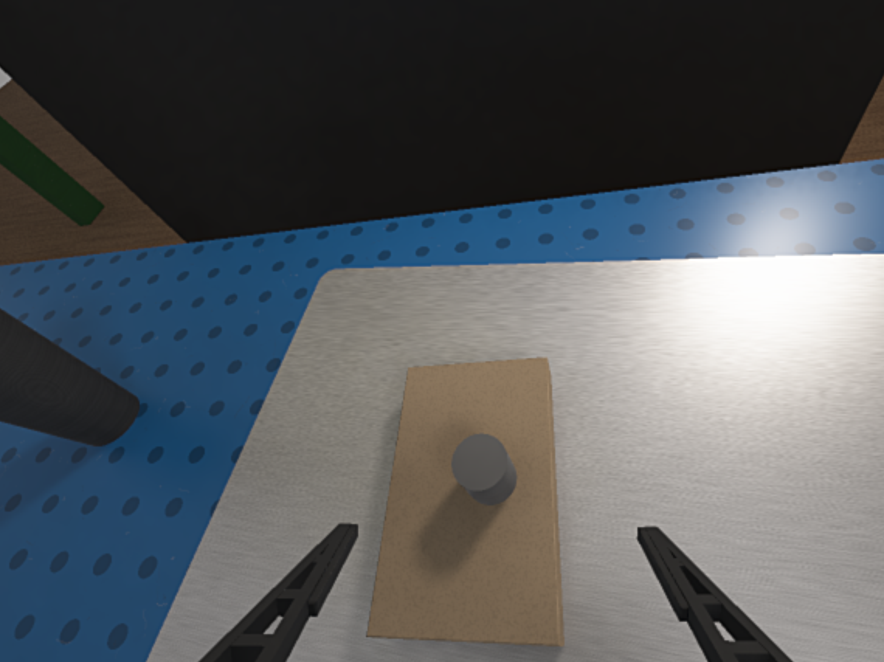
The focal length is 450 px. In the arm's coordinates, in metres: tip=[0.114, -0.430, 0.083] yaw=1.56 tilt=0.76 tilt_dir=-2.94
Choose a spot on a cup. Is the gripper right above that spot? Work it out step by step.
Cup: at (53, 388)
Going straight down, the gripper lands at: (530, 563)
Gap right in the image ≈ -0.312 m
Gap up in the image ≈ 0.104 m
Image right, in the arm's axes = (cos(yaw), sin(yaw)) = (cos(1.56), sin(1.56)) = (0.011, 1.000)
Image up, in the arm's axes = (-sin(yaw), cos(yaw)) = (-1.000, 0.011)
Move = gap right × image right + gap up × image up = -0.312 × (0.011, 1.000) + 0.104 × (-1.000, 0.011) = (-0.107, -0.311) m
Goal = tip + move = (0.114, -0.430) + (-0.107, -0.311) = (0.007, -0.741) m
Distance to move = √((-0.107)² + (-0.311)²) = 0.329 m
Lined up (within 0.02 m)? 0.329 ≥ 0.02, so no
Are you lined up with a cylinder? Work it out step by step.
Cylinder: at (484, 468)
Going straight down, the gripper lands at: (530, 563)
Gap right in the image ≈ -0.017 m
Gap up in the image ≈ 0.038 m
Image right, in the arm's axes = (cos(yaw), sin(yaw)) = (cos(1.56), sin(1.56)) = (0.011, 1.000)
Image up, in the arm's axes = (-sin(yaw), cos(yaw)) = (-1.000, 0.011)
Move = gap right × image right + gap up × image up = -0.017 × (0.011, 1.000) + 0.038 × (-1.000, 0.011) = (-0.038, -0.017) m
Goal = tip + move = (0.114, -0.430) + (-0.038, -0.017) = (0.076, -0.447) m
Distance to move = √((-0.038)² + (-0.017)²) = 0.042 m
Lined up (within 0.02 m)? 0.042 ≥ 0.02, so no
